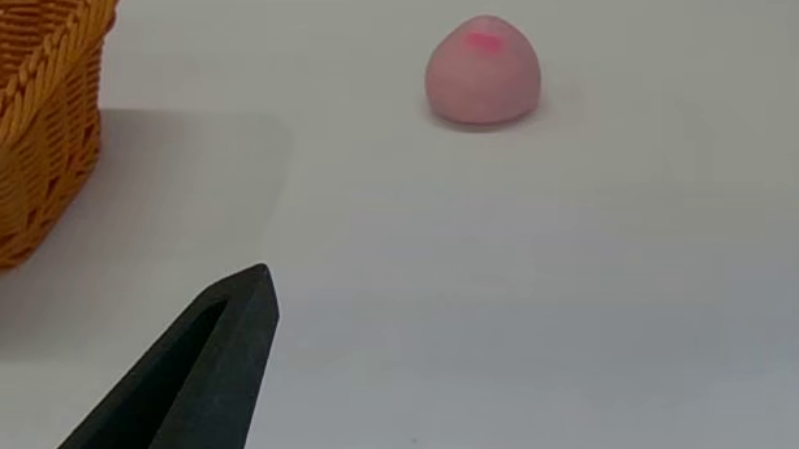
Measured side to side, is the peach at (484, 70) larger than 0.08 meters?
no

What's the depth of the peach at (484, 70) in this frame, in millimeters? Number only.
455

